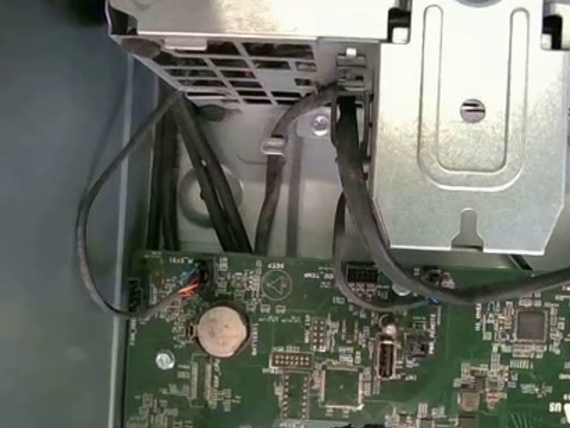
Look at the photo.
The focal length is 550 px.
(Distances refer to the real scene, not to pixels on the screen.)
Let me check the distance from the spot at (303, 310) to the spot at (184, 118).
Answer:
As the crow flies, the spot at (303, 310) to the spot at (184, 118) is 9.3 cm.
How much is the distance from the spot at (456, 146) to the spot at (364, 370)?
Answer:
The segment joining the spot at (456, 146) and the spot at (364, 370) has a length of 11.5 cm.
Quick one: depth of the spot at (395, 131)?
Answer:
Looking through the camera, the spot at (395, 131) is about 13.9 cm away.
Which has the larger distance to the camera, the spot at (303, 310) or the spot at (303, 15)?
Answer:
Between the spot at (303, 15) and the spot at (303, 310), the one that lies farther from the camera is the spot at (303, 310).
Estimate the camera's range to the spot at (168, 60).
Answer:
In this image, the depth of the spot at (168, 60) is roughly 17.6 cm.
